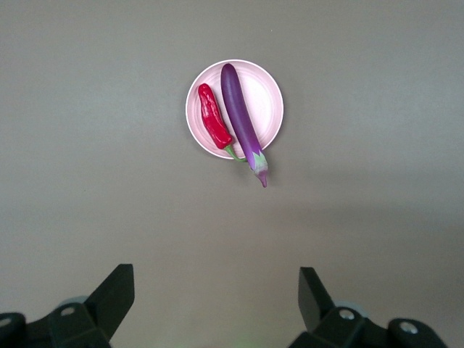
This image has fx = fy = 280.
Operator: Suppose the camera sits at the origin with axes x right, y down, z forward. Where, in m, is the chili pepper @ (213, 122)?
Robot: (-0.042, -0.109, 0.564)
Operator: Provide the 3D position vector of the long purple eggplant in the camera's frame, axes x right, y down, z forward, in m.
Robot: (-0.002, -0.161, 0.547)
